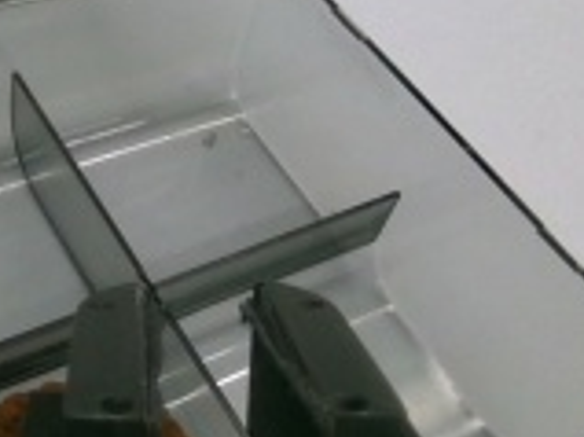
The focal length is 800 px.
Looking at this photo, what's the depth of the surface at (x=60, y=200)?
Around 16.1 cm.
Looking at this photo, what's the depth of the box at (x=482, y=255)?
Around 16.1 cm.
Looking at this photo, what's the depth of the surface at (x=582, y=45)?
Around 27.7 cm.
